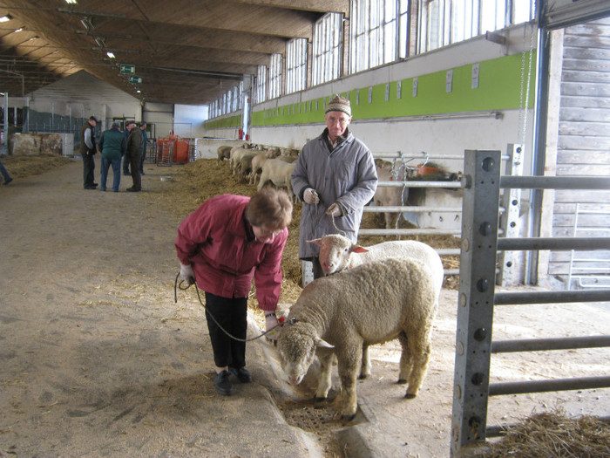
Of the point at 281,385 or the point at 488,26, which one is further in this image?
the point at 488,26

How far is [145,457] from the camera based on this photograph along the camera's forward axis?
2.66 m

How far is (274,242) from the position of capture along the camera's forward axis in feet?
11.0

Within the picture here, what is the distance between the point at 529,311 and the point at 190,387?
12.8 ft

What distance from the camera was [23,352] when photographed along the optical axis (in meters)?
3.86

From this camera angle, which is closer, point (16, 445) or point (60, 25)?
point (16, 445)

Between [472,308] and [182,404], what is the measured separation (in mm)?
1875

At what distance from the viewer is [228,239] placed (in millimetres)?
3230

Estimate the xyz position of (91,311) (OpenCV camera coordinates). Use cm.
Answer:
(-191, 74, 485)

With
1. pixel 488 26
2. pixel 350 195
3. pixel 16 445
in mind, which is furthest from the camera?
pixel 488 26

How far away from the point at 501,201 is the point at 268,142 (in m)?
20.2

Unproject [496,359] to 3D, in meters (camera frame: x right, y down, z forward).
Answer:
(1.52, 1.04, 4.31)

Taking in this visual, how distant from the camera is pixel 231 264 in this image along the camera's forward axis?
10.9ft

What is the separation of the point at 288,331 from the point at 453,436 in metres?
1.11

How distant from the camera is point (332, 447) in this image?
124 inches

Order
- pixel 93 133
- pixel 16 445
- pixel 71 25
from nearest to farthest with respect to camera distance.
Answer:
pixel 16 445 < pixel 93 133 < pixel 71 25

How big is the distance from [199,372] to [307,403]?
0.77 metres

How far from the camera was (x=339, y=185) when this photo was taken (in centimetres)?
416

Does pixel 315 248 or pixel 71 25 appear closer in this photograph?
pixel 315 248

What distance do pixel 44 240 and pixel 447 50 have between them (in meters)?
7.18

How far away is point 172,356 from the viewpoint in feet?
13.0

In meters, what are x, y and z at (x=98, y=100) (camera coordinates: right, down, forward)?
(-17.45, -10.80, 45.88)

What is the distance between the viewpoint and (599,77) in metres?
6.61
